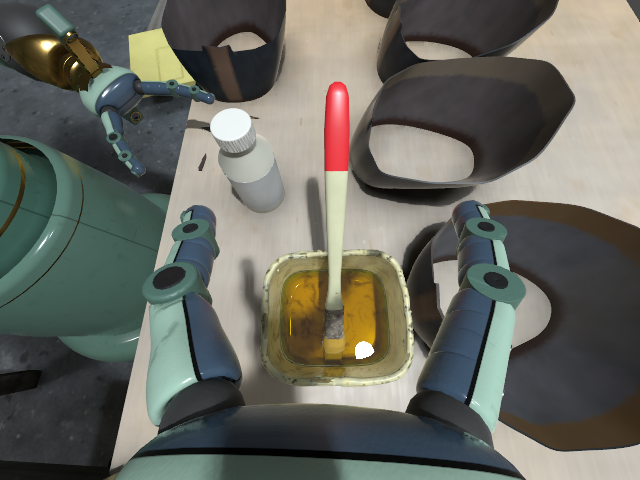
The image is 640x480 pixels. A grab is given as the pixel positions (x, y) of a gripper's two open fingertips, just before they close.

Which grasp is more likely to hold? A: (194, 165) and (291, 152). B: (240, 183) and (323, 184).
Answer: A

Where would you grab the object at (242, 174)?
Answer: [[210, 169], [279, 140]]

